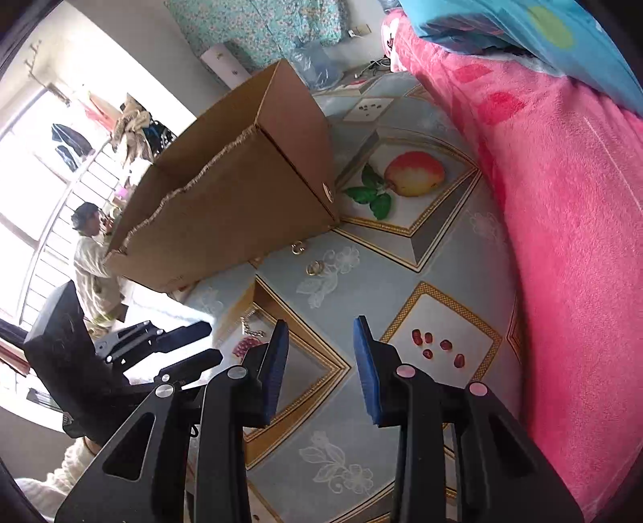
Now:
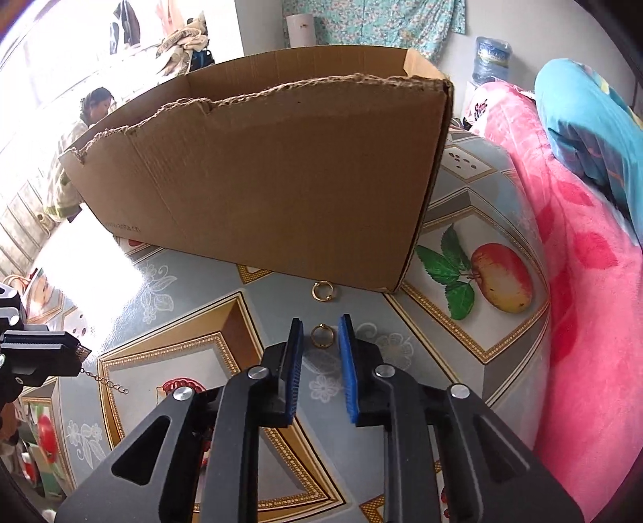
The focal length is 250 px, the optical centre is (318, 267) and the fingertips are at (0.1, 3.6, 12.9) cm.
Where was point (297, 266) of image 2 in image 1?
[279, 243]
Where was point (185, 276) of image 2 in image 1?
[222, 285]
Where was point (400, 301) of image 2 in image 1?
[343, 228]
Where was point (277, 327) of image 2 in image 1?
[281, 280]
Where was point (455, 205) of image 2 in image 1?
[368, 145]
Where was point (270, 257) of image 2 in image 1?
[262, 247]
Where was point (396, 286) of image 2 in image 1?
[335, 222]
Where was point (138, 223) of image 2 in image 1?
[181, 272]
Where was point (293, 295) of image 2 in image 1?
[285, 258]
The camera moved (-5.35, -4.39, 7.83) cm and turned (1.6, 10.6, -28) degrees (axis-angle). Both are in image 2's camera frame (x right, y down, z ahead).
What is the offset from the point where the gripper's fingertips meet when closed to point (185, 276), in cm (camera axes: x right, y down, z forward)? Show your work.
In image 1: (222, 285)
Lens distortion: too large to triangulate
Depth by eye ≈ 16.2 cm
Right of the camera ≈ -9.7 cm
Down from the camera ≈ 0.6 cm
From the fingertips = (right, down, depth) - fingertips = (-9.7, 0.6, 16.2) - (0.1, 3.6, 12.9) = (-9.8, -3.0, 3.3) cm
Between the fingers? no
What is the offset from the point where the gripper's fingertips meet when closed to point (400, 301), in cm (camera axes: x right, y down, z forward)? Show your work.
In image 1: (343, 228)
Lens distortion: small
Without the rotation = (343, 228) rotated by (-1.6, -10.6, 28) degrees = (312, 240)
Disparity in x = 312 - 400 = -88 px
Pixels from centre = 312 - 318 = -6 px
Depth = (focal length * move right - pixels from centre * move ahead) / disparity = (250 * (-5.35) - (-6) * 7.83) / (-88) = (-1337.5 - (-46.98)) / (-88) = -1290.52 / (-88) = 14.7 cm
Right of the camera ≈ 5.0 cm
Down from the camera ≈ 2.1 cm
From the fingertips = (right, down, depth) - fingertips = (5.0, 2.1, 14.7) - (0.1, 3.6, 12.9) = (4.9, -1.5, 1.8) cm
Between the fingers? no
